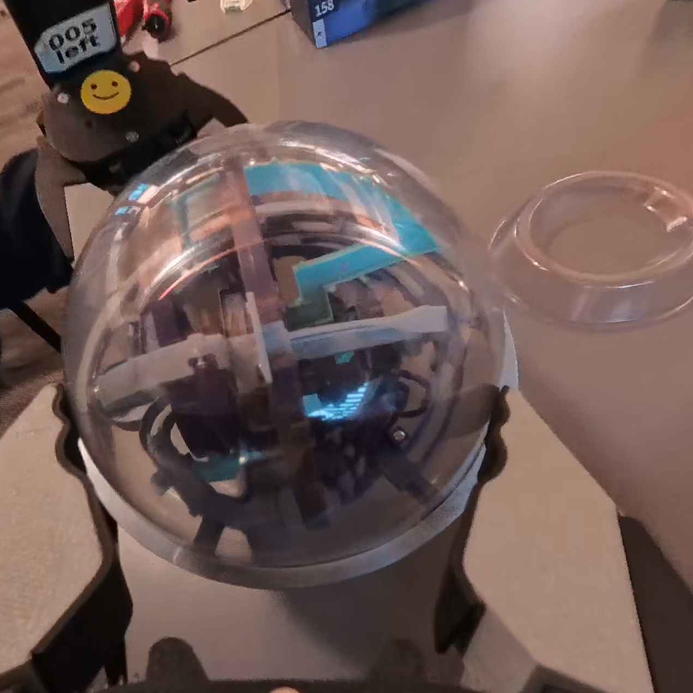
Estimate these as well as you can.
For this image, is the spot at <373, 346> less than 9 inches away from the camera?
Yes.
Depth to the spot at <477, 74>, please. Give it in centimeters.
The camera is 42.0 centimeters from the spot at <477, 74>.
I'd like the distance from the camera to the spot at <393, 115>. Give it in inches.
That's 16.0 inches.
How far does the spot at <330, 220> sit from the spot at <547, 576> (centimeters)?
Somewhere around 9.8 centimeters.
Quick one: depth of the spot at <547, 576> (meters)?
Depth: 0.071 meters.
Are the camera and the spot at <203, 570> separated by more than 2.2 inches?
Yes.
